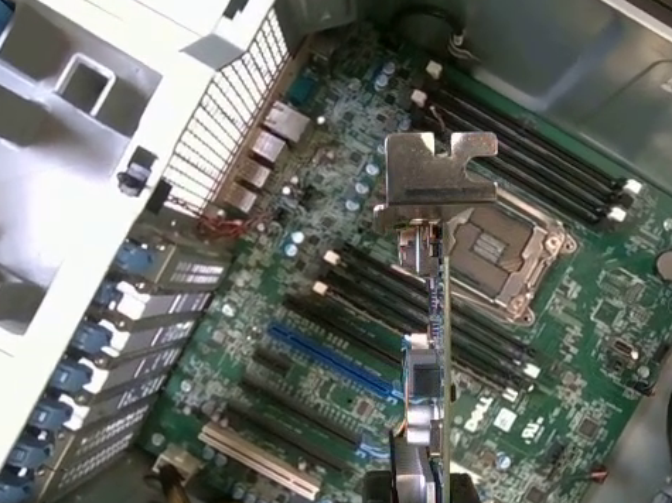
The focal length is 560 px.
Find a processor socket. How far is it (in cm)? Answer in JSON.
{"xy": [508, 242], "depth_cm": 36.7}
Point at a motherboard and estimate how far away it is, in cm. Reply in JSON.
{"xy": [580, 276], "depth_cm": 37.2}
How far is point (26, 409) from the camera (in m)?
0.221
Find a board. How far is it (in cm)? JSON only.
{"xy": [534, 447], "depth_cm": 37.9}
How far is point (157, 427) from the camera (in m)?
0.370
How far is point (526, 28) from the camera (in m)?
0.286
